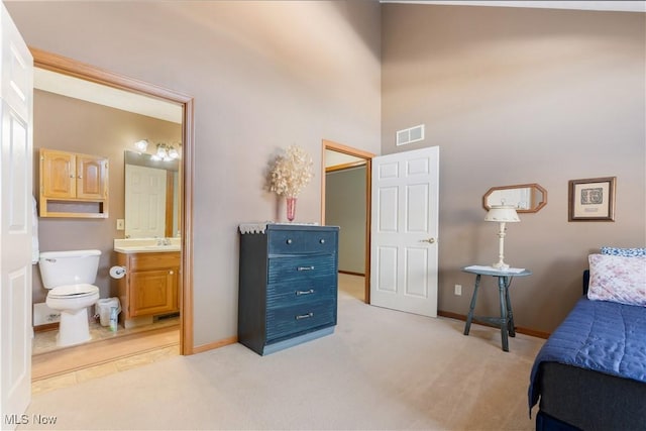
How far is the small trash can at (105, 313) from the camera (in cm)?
309.2
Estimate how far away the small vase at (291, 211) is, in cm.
286.1
